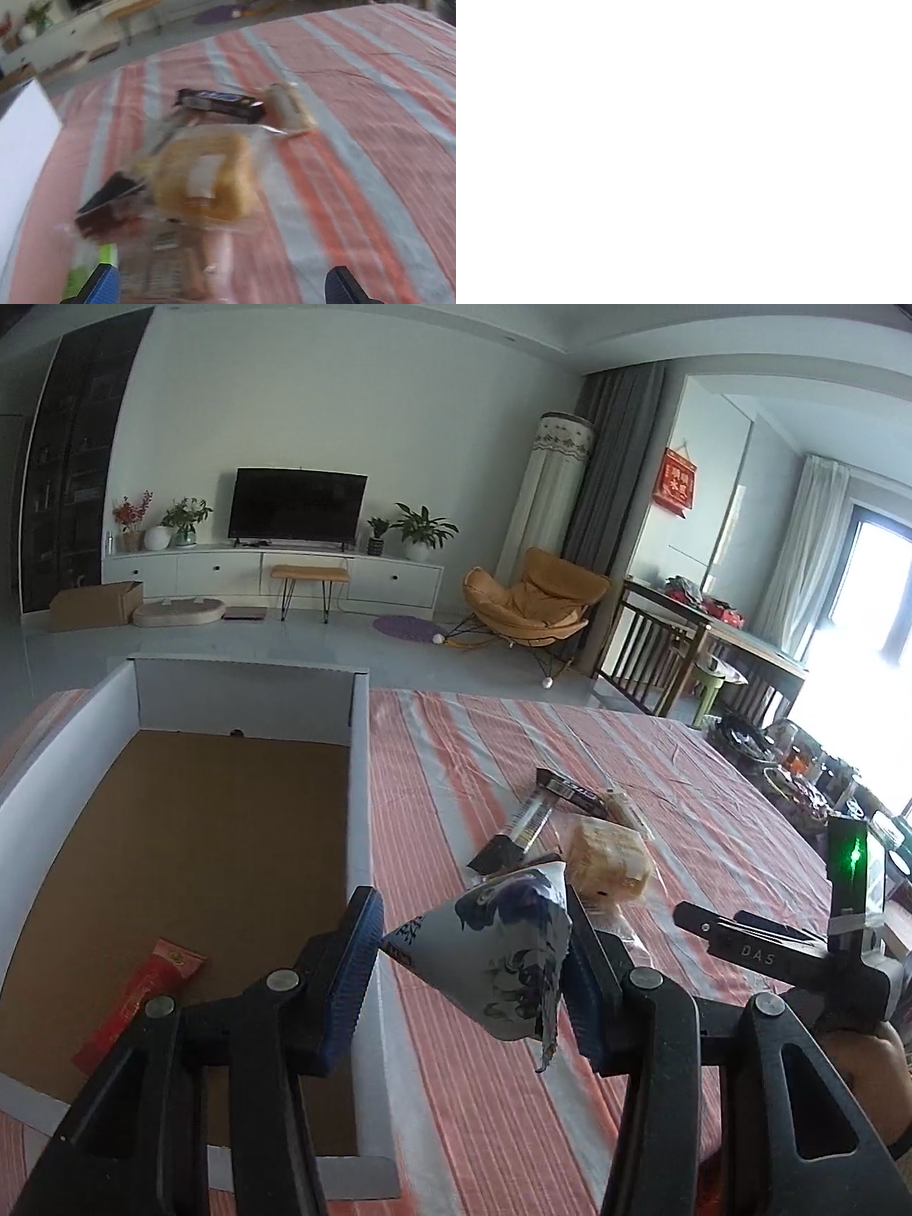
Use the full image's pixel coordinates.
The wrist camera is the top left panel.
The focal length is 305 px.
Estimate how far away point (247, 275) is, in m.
0.214
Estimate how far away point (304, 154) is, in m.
0.281
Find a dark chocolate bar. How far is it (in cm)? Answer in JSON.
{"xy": [221, 104], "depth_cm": 33.2}
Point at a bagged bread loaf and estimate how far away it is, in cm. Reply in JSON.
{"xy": [207, 183], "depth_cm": 20.9}
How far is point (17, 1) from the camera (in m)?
2.052
